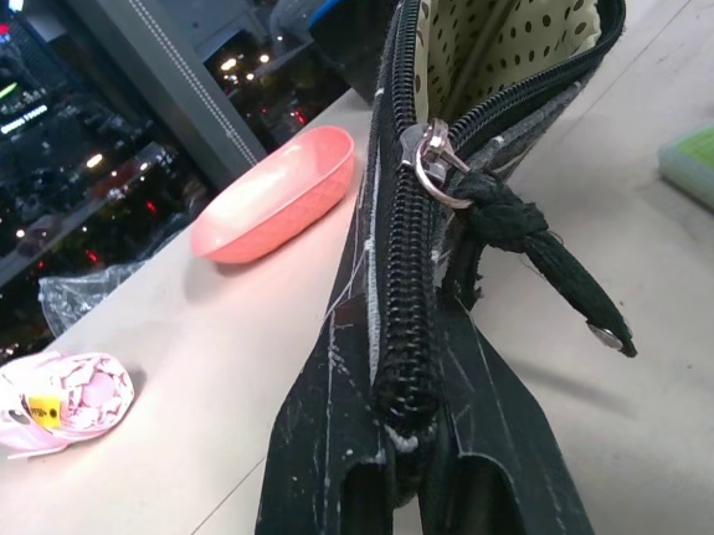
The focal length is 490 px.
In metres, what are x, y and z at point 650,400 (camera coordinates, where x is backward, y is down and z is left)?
(-0.132, 0.036, -0.079)

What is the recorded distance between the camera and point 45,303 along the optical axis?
612mm

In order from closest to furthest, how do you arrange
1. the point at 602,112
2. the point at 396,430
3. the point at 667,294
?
1. the point at 396,430
2. the point at 667,294
3. the point at 602,112

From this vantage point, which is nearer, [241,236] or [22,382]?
[22,382]

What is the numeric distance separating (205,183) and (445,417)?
34.92 inches

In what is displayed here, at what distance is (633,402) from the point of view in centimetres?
13.3

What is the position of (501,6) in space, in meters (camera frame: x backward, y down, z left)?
(-0.143, -0.075, -0.041)

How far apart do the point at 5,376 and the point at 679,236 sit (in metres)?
0.368

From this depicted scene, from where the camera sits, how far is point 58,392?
10.39 inches

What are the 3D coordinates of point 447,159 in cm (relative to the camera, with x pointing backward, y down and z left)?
(-8.1, -1.8, -1.5)

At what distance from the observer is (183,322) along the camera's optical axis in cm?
36.1

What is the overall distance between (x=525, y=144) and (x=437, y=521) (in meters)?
0.078

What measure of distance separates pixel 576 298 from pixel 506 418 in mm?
29

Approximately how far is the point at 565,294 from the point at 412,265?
28 millimetres

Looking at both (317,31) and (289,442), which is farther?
(317,31)

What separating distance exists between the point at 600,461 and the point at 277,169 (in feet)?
1.216

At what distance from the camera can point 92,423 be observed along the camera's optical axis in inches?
10.73

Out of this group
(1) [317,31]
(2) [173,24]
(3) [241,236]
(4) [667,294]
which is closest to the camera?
(4) [667,294]

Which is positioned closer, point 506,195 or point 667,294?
point 506,195

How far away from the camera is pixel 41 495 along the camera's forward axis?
0.268 m

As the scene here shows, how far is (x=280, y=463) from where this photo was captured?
59 millimetres

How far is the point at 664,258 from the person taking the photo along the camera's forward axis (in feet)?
0.547

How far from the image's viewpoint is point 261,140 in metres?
0.758
